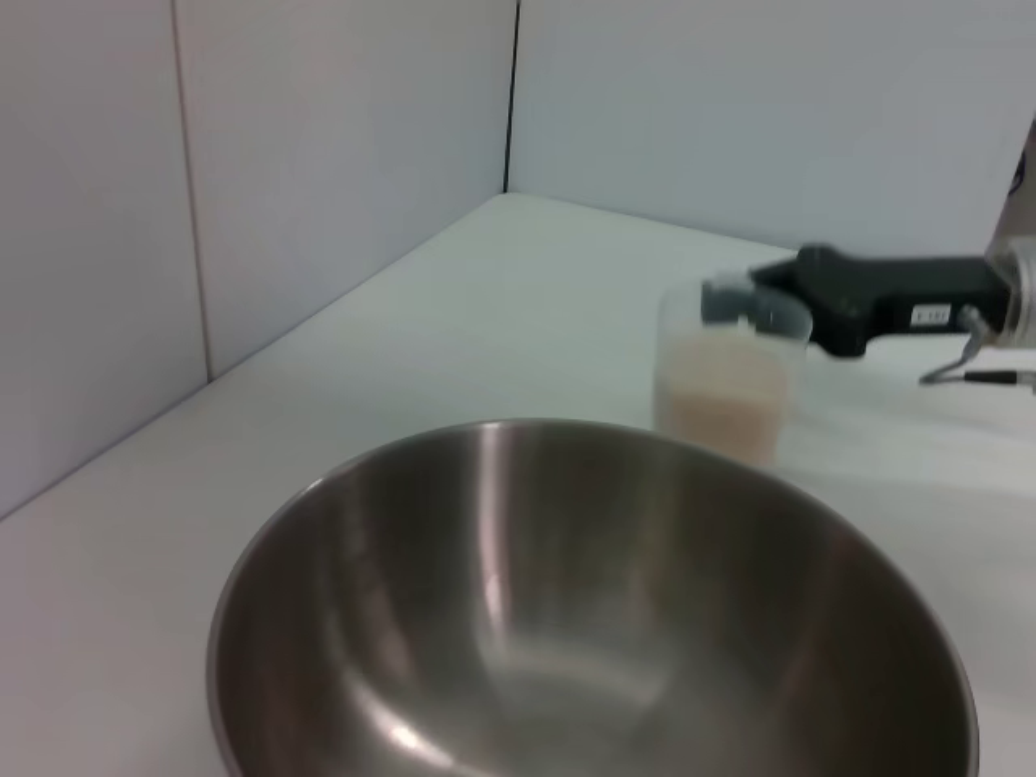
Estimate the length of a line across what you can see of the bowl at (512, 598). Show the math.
Real span ≈ 21.6 cm
Opposite edges: (222, 598), (918, 598)
Span in pixels = 918 − 222 = 696 px
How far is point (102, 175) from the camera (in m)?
0.447
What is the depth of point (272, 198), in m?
0.565
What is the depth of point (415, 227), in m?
0.735
